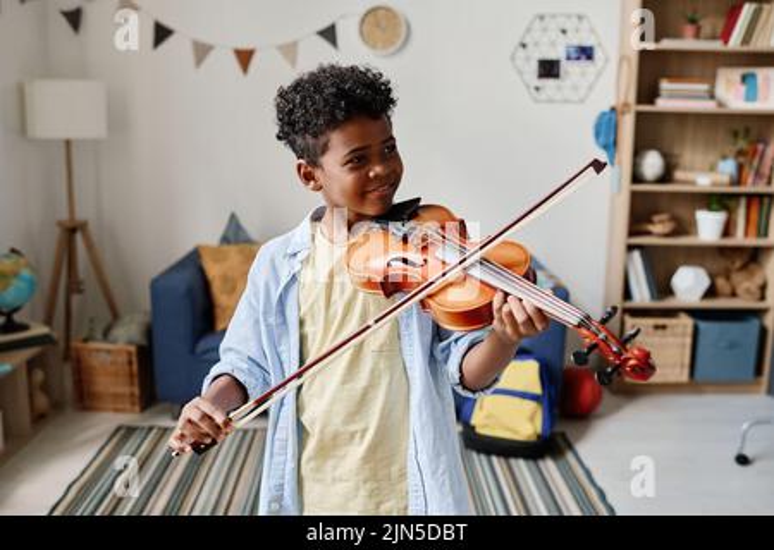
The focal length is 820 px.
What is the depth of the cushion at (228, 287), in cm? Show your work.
Opposite edges: (222, 244), (222, 330)
Physical span ~ 17.4 cm
Span in the image = 330 - 244 = 86 px
Depth = focal length * physical span / span in the image = 820 * 17.4 / 86 = 165.9 cm
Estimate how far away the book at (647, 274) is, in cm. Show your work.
Opposite edges: (640, 247), (655, 300)
Physical span ~ 19.4 cm
Span in the image = sqrt((655 - 640)**2 + (300 - 247)**2) = 55 px
Depth = focal length * physical span / span in the image = 820 * 19.4 / 55 = 289.2 cm
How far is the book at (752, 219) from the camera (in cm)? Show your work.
Opposite edges: (754, 196), (750, 238)
Physical span ~ 15.6 cm
Span in the image = sqrt((754 - 750)**2 + (238 - 196)**2) = 42 px
Depth = focal length * physical span / span in the image = 820 * 15.6 / 42 = 304.6 cm
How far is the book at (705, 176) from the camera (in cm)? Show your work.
Opposite edges: (672, 176), (731, 179)
Physical span ~ 20.6 cm
Span in the image = sqrt((731 - 672)**2 + (179 - 176)**2) = 59 px
Depth = focal length * physical span / span in the image = 820 * 20.6 / 59 = 286.3 cm
